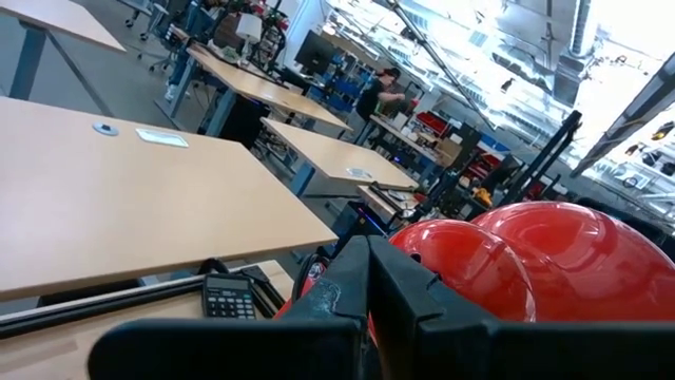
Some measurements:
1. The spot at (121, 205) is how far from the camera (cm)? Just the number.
87.0
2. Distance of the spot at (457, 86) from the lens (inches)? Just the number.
203.5
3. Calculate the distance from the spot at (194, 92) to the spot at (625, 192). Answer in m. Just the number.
5.247
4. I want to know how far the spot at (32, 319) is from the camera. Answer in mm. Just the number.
538
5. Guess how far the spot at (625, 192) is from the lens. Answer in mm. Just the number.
4138
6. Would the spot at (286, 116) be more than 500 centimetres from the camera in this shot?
nope
